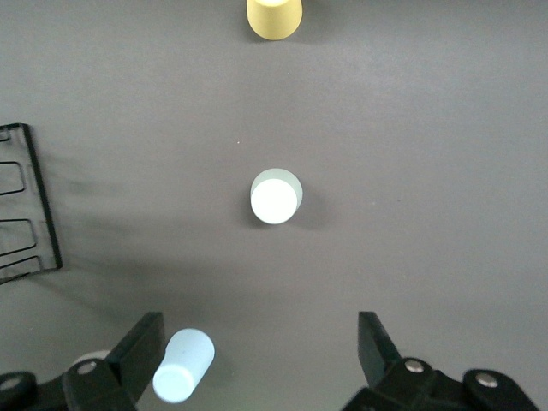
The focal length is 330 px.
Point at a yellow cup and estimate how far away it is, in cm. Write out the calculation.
Location: (275, 19)
Opposite edges: (248, 20), (300, 20)
Span in pixels = 300 - 248 = 52 px
Physical span ≈ 7.0 cm
Depth = focal length * physical span / span in pixels = 330 * 7.0 / 52 = 44.4 cm
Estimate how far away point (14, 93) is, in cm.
48.3
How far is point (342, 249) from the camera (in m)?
0.501
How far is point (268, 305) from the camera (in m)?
0.518
